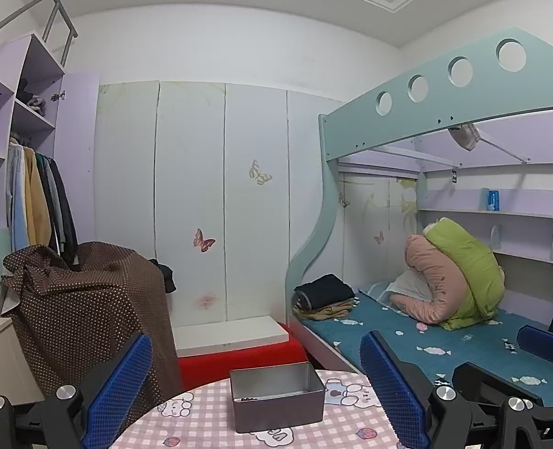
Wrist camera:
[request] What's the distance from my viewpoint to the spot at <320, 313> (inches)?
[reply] Approximately 60.0 inches.
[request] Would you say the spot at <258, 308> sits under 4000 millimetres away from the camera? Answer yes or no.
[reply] Yes.
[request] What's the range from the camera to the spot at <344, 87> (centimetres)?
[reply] The spot at <344, 87> sits about 192.6 centimetres away.
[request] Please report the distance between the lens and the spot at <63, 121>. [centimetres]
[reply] Roughly 118.3 centimetres from the viewpoint.
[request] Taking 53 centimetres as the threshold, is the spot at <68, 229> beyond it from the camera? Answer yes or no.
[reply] Yes.
